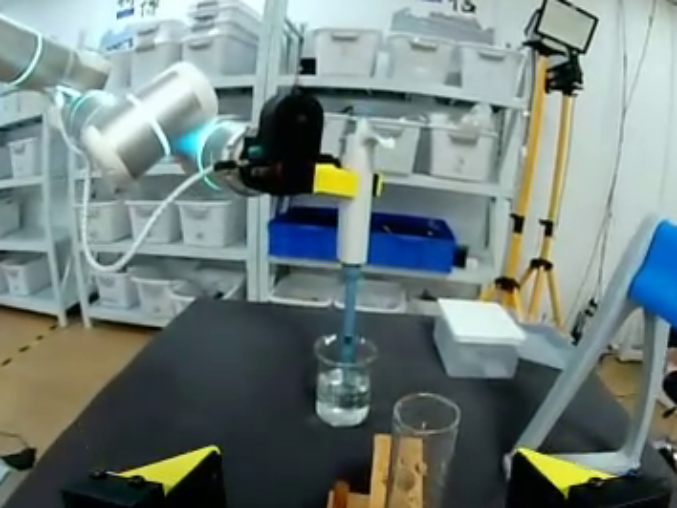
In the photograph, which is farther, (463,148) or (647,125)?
(647,125)

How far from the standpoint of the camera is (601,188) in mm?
2114

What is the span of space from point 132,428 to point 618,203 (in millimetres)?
2728

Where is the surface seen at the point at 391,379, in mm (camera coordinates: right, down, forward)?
(67, 161, 501)

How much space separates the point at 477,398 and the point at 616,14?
9.107 ft

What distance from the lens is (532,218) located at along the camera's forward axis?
219.1 centimetres

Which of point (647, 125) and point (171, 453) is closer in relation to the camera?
point (171, 453)

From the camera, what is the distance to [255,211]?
6.128 ft

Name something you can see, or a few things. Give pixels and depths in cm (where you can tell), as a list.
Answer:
- beaker (343, 379)
- tube (421, 499): 11.5 cm

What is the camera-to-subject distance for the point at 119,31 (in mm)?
2180

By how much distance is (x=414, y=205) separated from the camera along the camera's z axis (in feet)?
7.591

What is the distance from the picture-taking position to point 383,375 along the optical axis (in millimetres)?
512

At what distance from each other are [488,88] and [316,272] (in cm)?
132.2

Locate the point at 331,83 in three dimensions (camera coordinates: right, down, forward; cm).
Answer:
(-4.0, -75.6, 166.9)

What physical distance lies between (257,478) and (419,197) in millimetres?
2118

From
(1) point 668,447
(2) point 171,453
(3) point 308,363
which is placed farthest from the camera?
(1) point 668,447

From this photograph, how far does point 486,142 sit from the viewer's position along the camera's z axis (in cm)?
160.5

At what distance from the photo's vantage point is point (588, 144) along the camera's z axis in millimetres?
2069
